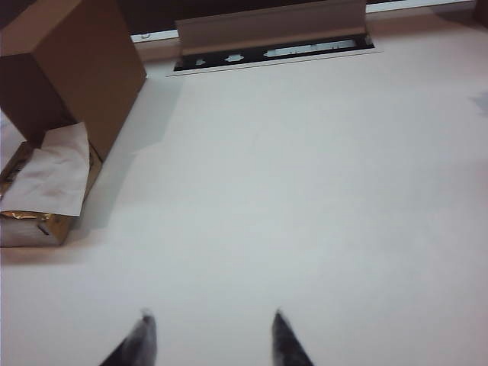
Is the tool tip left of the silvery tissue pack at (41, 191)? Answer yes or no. no
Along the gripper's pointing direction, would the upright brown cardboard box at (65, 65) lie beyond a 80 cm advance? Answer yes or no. no
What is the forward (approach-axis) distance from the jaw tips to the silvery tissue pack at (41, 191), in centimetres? roughly 27.5 cm
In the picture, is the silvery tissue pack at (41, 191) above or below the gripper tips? above
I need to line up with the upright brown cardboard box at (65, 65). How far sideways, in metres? 0.230 m left
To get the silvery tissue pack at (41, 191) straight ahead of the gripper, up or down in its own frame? down
